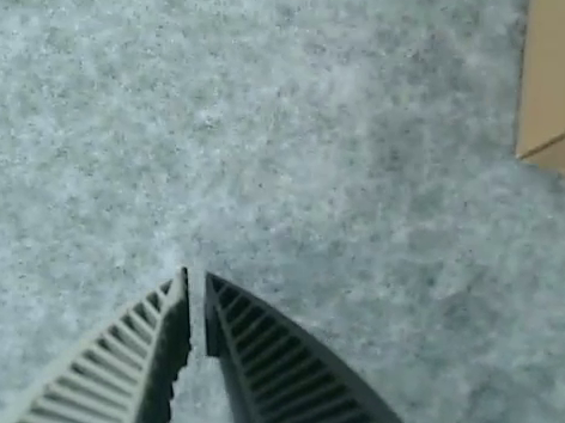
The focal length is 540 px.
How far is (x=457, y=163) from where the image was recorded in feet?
0.56

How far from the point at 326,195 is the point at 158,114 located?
0.06 meters

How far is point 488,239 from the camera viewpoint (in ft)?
0.55

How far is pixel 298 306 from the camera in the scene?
157mm

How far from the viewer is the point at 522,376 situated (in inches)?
6.35

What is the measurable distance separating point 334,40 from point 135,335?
11.0 cm

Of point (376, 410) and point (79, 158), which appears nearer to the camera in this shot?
point (376, 410)

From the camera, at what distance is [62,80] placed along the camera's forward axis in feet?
0.52

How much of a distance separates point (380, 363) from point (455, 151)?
6.8 centimetres

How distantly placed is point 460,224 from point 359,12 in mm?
72

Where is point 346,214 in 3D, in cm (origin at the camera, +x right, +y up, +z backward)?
(1.9, -0.1, -16.2)

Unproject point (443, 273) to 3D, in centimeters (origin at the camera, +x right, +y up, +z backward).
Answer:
(4.7, -1.8, -16.3)

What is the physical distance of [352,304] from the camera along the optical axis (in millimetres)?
159

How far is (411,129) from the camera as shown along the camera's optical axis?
16.9 cm

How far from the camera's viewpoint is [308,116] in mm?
165

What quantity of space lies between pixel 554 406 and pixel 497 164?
0.07 m

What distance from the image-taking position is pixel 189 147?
0.16 metres

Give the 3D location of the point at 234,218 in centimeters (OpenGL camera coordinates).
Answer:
(-1.4, -0.2, -15.8)

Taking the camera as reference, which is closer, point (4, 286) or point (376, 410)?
point (376, 410)

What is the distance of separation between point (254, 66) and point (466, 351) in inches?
4.11

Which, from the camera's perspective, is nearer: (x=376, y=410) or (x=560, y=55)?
(x=376, y=410)
